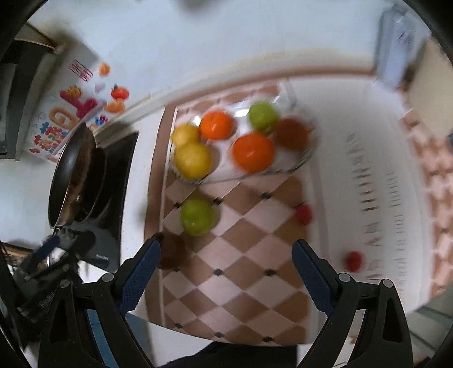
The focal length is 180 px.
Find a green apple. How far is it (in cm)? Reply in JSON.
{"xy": [197, 216], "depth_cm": 25.2}
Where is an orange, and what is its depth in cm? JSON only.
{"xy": [254, 150], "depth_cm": 24.3}
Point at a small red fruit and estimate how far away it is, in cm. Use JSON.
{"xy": [354, 258], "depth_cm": 18.0}
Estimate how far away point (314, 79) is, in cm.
30.6
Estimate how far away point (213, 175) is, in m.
0.304
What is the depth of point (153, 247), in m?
0.100
